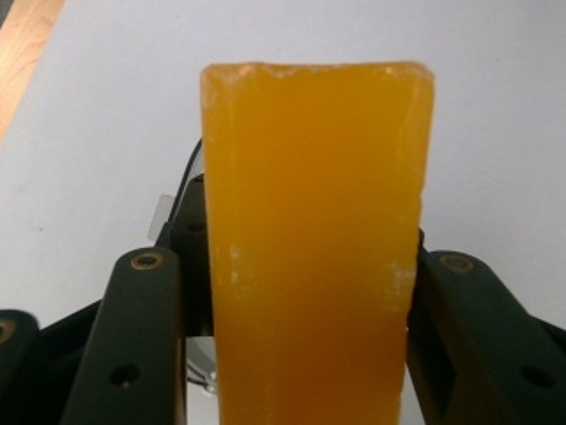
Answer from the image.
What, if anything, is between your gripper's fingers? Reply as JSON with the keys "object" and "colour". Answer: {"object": "block", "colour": "orange"}
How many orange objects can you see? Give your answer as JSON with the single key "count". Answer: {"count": 1}
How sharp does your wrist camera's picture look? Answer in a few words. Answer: Slightly soft and grainy
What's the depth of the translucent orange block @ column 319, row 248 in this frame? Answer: 71 mm
